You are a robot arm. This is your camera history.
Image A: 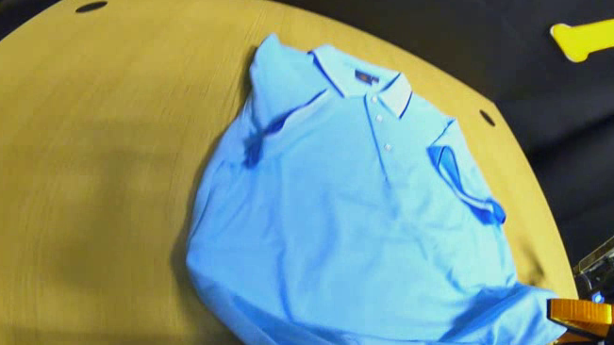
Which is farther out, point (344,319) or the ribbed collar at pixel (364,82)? ribbed collar at pixel (364,82)
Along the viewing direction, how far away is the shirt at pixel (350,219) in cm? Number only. 24.5
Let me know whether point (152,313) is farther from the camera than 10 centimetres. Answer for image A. Yes.
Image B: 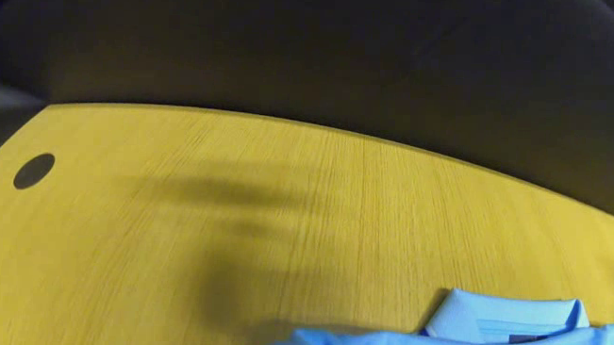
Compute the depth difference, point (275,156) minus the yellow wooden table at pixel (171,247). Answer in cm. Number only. 8.3
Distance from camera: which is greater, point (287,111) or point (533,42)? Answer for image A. point (533,42)
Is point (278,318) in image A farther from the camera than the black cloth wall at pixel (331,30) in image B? No.
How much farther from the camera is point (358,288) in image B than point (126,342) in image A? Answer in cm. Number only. 5.5
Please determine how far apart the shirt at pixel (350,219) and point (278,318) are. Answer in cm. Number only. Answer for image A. 11.2
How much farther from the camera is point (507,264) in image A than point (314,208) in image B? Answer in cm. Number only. 7.2
